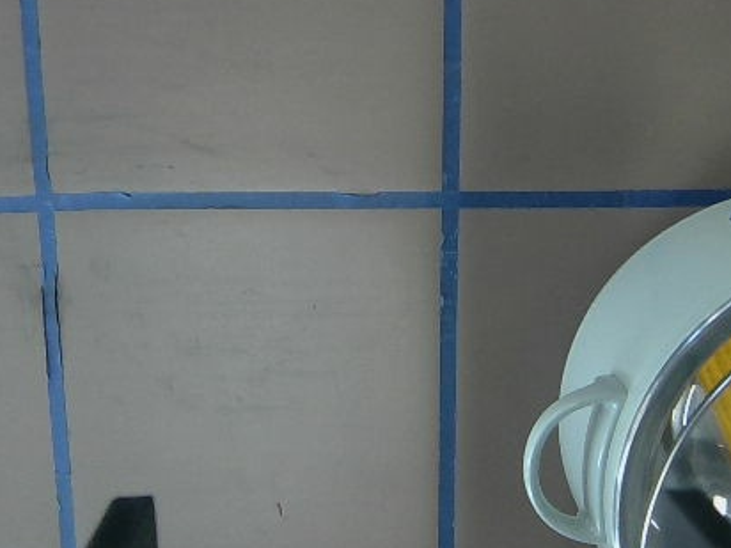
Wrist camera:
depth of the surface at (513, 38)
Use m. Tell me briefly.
The z-distance from the camera to the surface at (513, 38) is 0.443 metres.
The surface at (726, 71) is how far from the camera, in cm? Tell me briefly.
Along the camera's viewing axis, the surface at (726, 71) is 44.2 centimetres out.
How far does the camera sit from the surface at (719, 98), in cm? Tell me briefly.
Relative to the camera, the surface at (719, 98) sits at a depth of 44.6 centimetres.
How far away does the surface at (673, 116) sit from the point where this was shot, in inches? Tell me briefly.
In this image, the depth of the surface at (673, 116) is roughly 17.7 inches.
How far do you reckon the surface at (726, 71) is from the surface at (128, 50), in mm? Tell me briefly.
The distance separating the surface at (726, 71) and the surface at (128, 50) is roughly 330 millimetres.
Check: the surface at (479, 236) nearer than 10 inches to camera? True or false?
false
